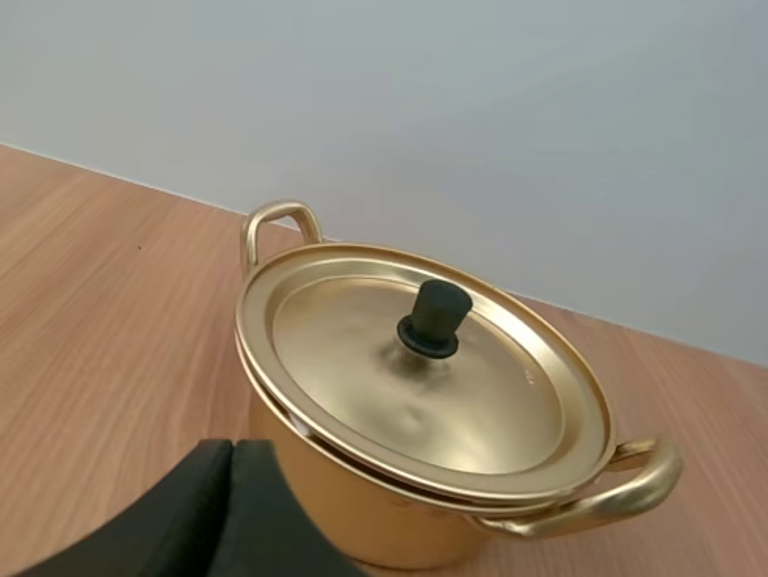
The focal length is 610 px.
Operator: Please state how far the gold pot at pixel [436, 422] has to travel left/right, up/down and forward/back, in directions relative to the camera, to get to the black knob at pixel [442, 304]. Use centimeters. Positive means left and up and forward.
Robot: -1, 4, 2
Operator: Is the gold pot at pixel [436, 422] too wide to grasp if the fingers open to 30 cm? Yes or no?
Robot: No.
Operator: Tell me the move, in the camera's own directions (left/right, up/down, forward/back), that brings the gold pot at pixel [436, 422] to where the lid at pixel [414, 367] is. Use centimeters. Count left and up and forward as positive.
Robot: 0, 2, 2
